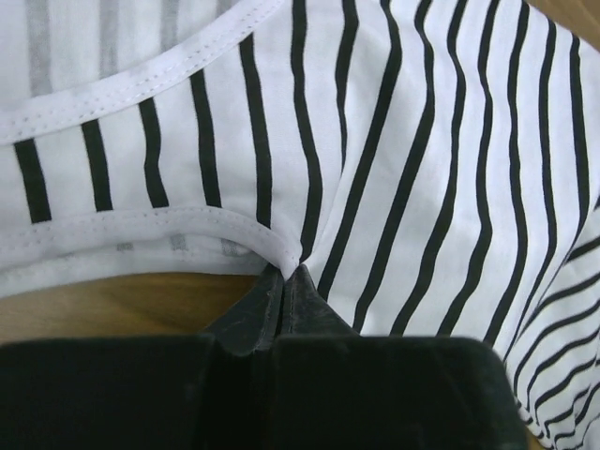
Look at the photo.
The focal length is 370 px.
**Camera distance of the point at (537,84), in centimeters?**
19 cm

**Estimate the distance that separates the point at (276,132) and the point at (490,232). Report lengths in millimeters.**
117 mm

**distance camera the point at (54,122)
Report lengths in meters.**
0.11 m

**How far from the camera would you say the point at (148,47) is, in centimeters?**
12 cm

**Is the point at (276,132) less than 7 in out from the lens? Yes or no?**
yes

